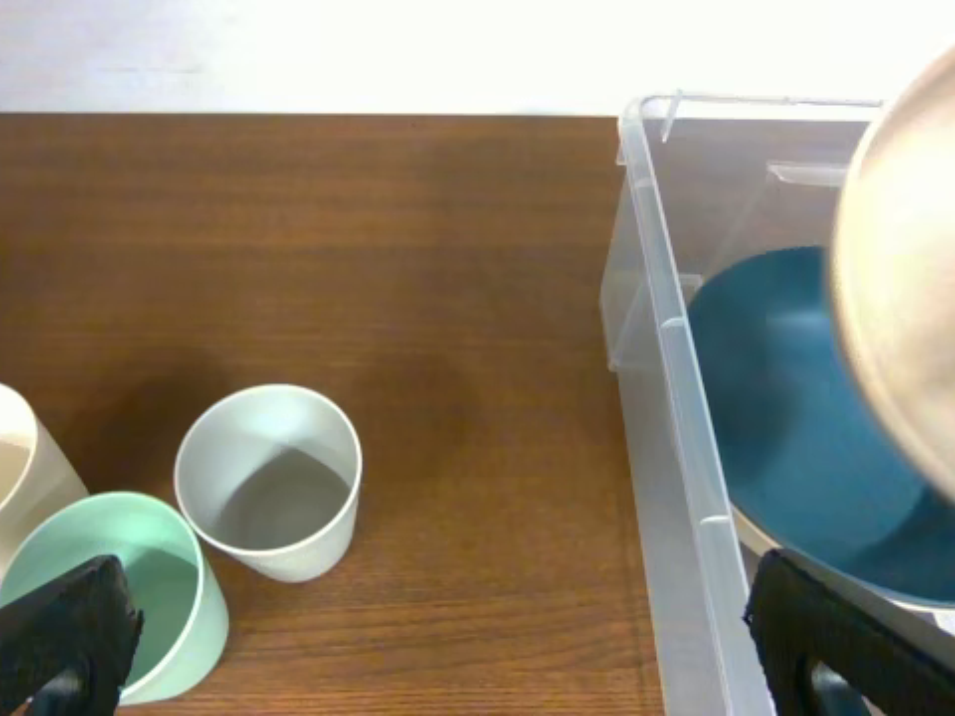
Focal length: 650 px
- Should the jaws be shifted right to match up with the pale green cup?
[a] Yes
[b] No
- b
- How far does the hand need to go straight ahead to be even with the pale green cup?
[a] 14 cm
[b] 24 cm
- a
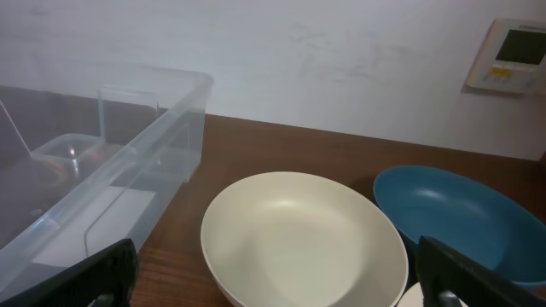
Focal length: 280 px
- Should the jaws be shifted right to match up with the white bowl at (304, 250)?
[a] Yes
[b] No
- a
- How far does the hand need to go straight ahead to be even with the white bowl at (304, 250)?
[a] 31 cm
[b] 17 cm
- b
